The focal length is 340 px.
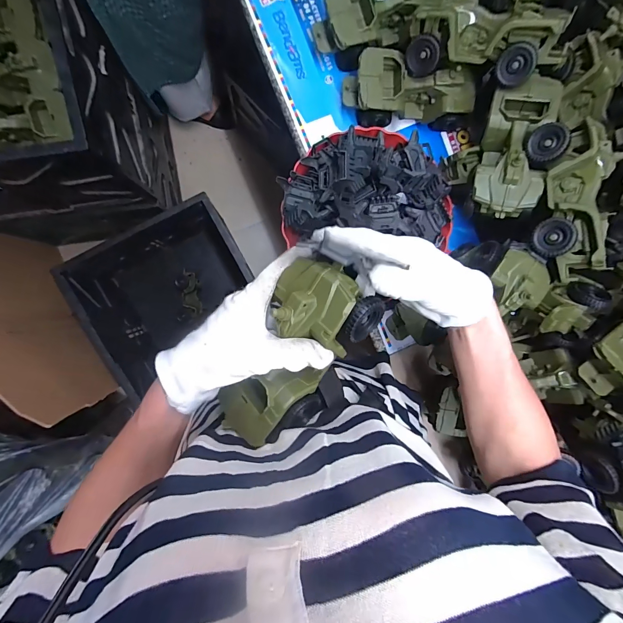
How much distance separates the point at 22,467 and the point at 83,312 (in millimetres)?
366

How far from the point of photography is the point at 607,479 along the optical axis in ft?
1.20

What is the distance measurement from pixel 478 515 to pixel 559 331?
35.7cm

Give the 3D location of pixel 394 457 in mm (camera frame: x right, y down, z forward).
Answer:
(58, 102, 236)

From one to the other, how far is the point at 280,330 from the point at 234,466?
0.11m

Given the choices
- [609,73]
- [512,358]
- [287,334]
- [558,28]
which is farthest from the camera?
[609,73]

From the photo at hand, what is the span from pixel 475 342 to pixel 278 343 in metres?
0.19

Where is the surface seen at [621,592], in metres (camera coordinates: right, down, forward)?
(0.184, 0.167, 0.201)

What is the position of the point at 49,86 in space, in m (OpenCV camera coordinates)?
(-0.412, -0.354, 0.533)

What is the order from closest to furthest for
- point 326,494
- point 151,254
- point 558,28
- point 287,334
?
point 326,494 → point 287,334 → point 558,28 → point 151,254

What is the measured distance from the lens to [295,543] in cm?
18.6

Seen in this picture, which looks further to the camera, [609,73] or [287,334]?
[609,73]

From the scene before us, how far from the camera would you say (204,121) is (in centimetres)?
111.7

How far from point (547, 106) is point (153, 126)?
0.96 meters

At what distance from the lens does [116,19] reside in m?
0.62

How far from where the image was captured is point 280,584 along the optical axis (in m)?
0.17

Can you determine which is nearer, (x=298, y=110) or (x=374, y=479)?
(x=374, y=479)

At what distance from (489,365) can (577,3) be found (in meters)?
0.48

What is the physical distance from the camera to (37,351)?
0.82 metres

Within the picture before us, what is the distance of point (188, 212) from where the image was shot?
109.1cm

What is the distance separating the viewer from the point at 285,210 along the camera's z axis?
475mm

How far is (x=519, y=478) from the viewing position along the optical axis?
317 millimetres

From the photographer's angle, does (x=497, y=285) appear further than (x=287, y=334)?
Yes
